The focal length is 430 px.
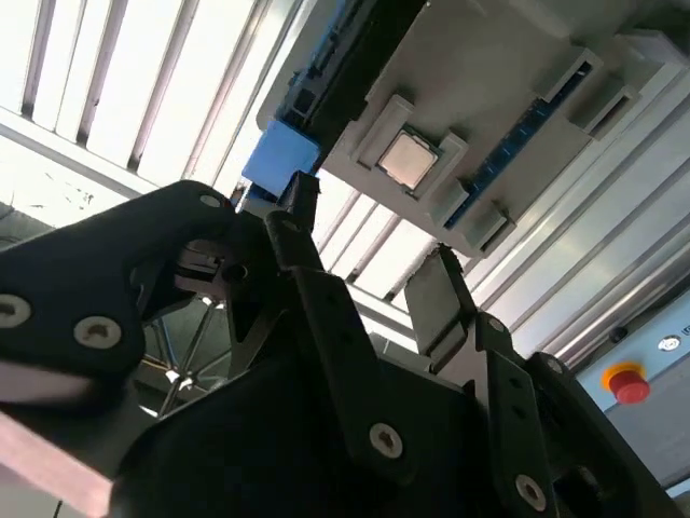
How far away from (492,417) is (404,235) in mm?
282

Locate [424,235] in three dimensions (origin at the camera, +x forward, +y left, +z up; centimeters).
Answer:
(35.8, -6.8, 1.8)

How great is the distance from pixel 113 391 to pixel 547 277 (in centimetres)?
37.8

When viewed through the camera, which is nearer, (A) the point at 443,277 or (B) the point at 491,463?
(B) the point at 491,463

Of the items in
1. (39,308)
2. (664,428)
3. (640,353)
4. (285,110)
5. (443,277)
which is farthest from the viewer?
(664,428)

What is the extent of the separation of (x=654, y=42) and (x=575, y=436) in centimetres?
25.7

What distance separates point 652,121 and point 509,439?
1.061 feet

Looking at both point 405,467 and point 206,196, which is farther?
point 206,196

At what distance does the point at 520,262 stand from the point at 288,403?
33.9 centimetres

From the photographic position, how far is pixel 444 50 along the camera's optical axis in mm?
274

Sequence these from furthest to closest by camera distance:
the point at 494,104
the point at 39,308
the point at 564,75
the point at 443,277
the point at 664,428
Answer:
the point at 664,428, the point at 494,104, the point at 564,75, the point at 443,277, the point at 39,308

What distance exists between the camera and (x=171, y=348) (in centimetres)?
148.5

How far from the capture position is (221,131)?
317mm

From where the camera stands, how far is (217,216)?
100mm

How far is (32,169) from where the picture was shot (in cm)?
33.2

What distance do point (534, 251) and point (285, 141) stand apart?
27.8 centimetres

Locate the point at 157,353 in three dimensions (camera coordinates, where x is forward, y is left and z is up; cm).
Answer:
(144.9, 62.9, -32.8)

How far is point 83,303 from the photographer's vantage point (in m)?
0.067

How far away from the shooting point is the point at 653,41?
246mm

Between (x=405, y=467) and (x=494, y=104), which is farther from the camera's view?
(x=494, y=104)

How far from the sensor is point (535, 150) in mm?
306

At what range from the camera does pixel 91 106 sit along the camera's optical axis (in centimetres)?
31.1

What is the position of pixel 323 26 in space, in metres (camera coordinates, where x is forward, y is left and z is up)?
(0.271, 0.012, 0.147)
